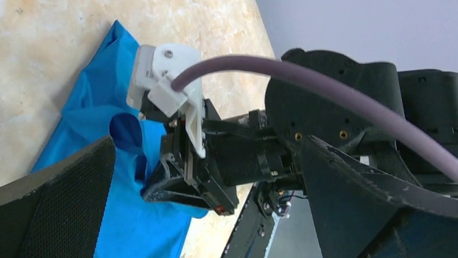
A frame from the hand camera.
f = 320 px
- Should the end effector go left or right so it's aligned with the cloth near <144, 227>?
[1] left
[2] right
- [1] left
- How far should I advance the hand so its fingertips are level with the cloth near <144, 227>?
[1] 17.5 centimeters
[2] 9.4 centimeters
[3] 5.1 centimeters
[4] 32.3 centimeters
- [3] 5.1 centimeters
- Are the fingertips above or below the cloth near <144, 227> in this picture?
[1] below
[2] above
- [2] above
